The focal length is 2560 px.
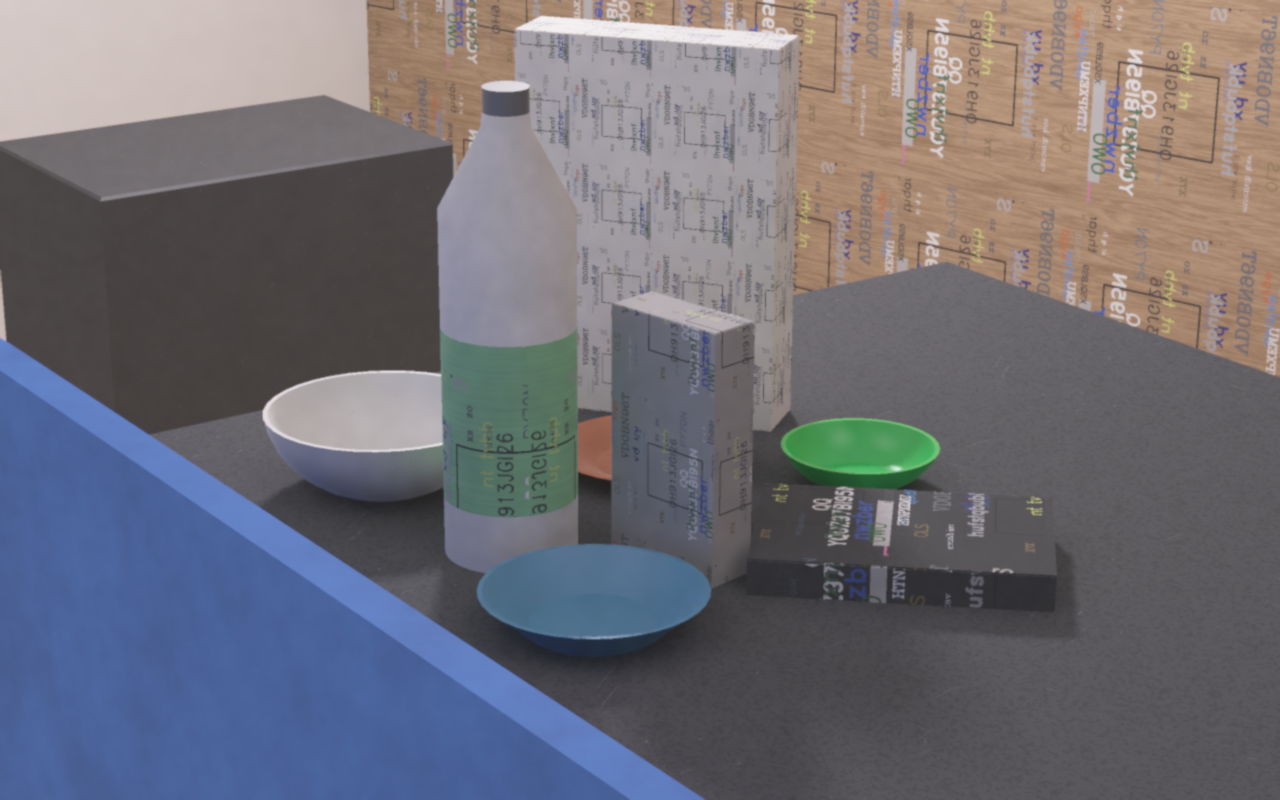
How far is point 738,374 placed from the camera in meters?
1.60

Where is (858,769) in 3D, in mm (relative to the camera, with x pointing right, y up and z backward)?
(120, -203, -1403)

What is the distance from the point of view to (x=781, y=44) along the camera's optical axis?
1822 millimetres

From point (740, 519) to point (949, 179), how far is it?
305.5cm

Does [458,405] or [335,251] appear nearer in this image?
[458,405]

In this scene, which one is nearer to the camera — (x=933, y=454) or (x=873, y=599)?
(x=873, y=599)

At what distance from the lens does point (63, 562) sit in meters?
1.23

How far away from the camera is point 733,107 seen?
1831 millimetres

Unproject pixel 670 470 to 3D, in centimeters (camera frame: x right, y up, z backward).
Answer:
(1.9, -4.5, -163.1)

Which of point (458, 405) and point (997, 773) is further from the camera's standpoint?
point (458, 405)

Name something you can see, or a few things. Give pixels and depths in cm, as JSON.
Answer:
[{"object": "box", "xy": [673, 178], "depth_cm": 186.4}, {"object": "bottle", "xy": [508, 343], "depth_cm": 160.0}]

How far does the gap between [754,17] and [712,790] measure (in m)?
3.57

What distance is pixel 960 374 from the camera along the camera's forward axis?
2.03 meters

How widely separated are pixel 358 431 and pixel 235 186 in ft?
5.71

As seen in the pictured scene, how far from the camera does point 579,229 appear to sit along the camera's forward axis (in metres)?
1.90

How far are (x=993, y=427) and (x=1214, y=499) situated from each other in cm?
19.7

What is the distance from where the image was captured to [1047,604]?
62.95 inches

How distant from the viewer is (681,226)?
6.149 feet
